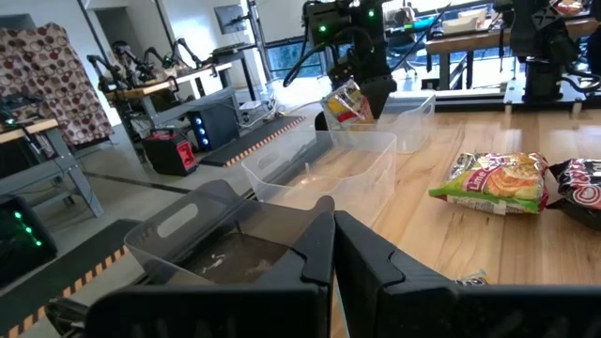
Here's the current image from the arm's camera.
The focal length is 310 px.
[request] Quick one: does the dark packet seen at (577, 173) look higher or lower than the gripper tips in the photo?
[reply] In the photo, the dark packet seen at (577, 173) appears higher than the gripper tips.
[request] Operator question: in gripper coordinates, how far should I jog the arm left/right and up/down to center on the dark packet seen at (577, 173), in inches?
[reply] It's 10.8 inches to the right and 2.1 inches down in the gripper's frame.
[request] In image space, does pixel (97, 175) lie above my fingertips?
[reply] Yes.
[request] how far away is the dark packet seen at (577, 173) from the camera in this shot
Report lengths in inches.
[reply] 12.3 inches from the camera.
